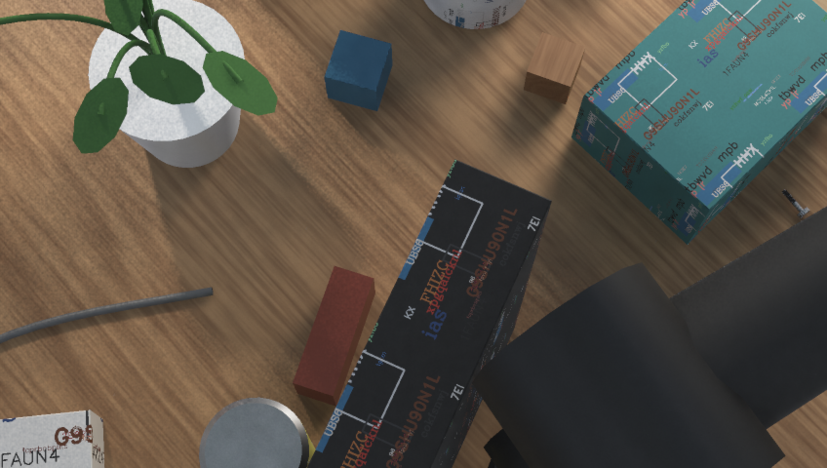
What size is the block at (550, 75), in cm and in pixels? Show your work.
Real span ~ 4.3 cm
Endpoints: (544, 95), (563, 40)
Apparent span = sqrt((563 - 544)**2 + (95 - 40)**2) = 58 px
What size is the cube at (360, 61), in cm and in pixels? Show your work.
Real span ~ 5.1 cm
Endpoints: (349, 103), (367, 37)
Apparent span = sqrt((367 - 349)**2 + (103 - 37)**2) = 68 px
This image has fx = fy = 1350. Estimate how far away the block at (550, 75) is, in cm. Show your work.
Depth = focal length * real span / apparent span = 1350 * 4.3 / 58 = 100.1 cm
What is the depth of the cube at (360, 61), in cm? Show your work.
Depth = focal length * real span / apparent span = 1350 * 5.1 / 68 = 101.2 cm
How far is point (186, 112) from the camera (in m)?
0.900
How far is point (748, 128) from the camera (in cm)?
91.2
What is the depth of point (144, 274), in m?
0.966
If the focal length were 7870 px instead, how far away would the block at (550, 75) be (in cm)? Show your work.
Depth = focal length * real span / apparent span = 7870 * 4.3 / 58 = 583.5 cm
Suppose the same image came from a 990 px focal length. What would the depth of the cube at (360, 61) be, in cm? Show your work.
Depth = focal length * real span / apparent span = 990 * 5.1 / 68 = 74.2 cm
